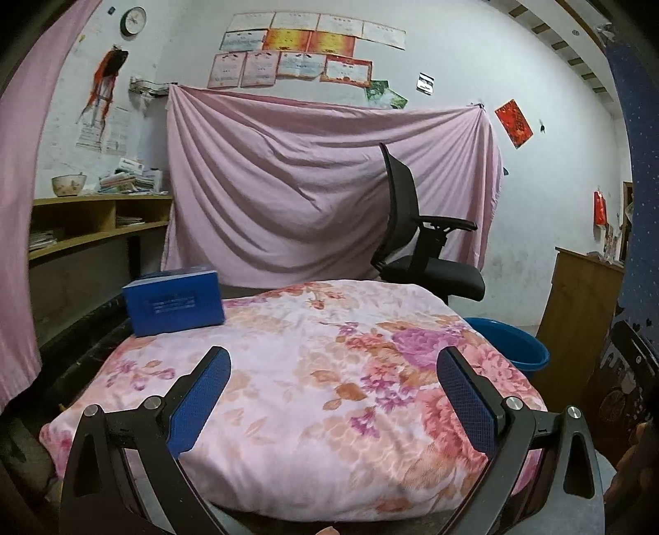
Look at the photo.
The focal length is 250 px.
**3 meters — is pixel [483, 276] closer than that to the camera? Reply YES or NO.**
YES.

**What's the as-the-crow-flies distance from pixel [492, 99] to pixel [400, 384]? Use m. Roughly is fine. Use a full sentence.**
The vector from pixel [492, 99] to pixel [400, 384] has a length of 1.99 meters.

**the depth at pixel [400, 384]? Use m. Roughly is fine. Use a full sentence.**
The range from the camera to pixel [400, 384] is 0.26 meters.

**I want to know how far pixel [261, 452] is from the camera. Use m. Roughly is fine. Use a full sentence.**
From the viewpoint of this photo, pixel [261, 452] is 0.17 meters away.

